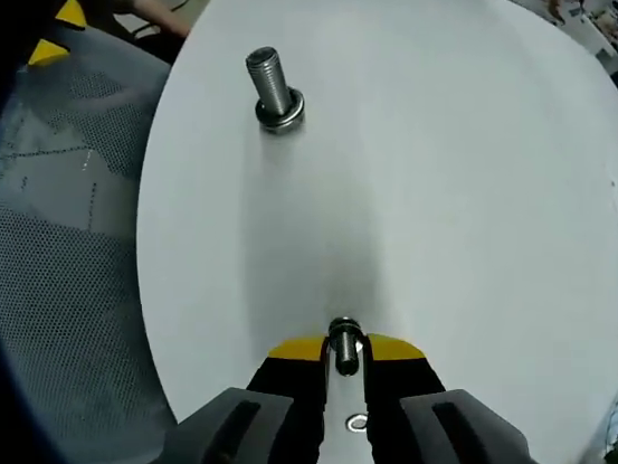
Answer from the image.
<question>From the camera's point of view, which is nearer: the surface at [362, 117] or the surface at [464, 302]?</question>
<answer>surface at [464, 302]</answer>
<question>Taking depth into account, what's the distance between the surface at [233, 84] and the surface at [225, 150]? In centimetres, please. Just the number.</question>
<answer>7.7</answer>
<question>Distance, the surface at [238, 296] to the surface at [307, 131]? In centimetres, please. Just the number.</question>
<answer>13.0</answer>
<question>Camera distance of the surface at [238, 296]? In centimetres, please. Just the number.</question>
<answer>15.6</answer>
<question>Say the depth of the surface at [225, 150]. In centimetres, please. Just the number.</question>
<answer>17.4</answer>
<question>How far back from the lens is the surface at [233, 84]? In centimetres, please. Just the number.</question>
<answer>18.6</answer>
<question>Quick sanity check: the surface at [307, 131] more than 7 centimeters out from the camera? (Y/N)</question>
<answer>Y.</answer>
